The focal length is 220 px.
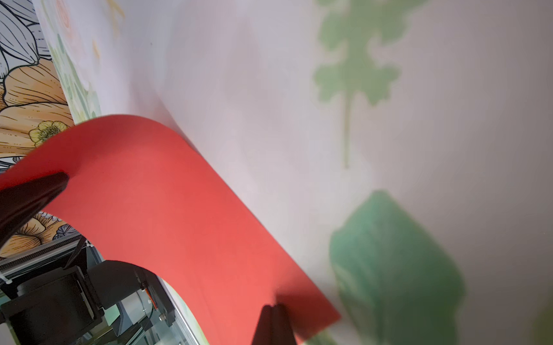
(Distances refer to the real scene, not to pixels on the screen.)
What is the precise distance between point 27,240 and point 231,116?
739 mm

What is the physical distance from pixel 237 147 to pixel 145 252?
134mm

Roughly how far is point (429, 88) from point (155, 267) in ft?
0.651

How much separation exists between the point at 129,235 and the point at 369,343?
0.540 feet

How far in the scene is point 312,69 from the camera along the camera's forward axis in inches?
2.11

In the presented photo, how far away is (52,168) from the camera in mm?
122

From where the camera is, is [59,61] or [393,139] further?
[59,61]

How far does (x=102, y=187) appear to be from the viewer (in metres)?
0.140

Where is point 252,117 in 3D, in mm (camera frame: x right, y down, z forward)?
(-8, -16, 72)

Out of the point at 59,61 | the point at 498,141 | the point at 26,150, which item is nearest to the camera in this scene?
the point at 498,141

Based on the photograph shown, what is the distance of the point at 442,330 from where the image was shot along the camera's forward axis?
49mm

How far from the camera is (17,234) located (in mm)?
478

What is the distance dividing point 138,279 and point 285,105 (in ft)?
1.218

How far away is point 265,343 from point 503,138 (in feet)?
0.249

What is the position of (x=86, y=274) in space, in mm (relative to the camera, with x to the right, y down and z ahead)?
(-261, 131, 284)

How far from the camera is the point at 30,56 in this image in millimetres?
355

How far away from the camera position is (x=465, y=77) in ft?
0.122

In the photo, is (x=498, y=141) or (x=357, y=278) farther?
(x=357, y=278)

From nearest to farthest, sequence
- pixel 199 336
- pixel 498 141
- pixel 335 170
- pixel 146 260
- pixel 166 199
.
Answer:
pixel 498 141 < pixel 335 170 < pixel 166 199 < pixel 146 260 < pixel 199 336

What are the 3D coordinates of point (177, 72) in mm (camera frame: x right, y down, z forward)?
(-43, -40, 96)

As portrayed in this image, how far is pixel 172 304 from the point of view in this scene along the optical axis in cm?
31.1

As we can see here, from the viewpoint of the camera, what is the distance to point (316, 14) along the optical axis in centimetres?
5.0

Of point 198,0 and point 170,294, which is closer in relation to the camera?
point 198,0
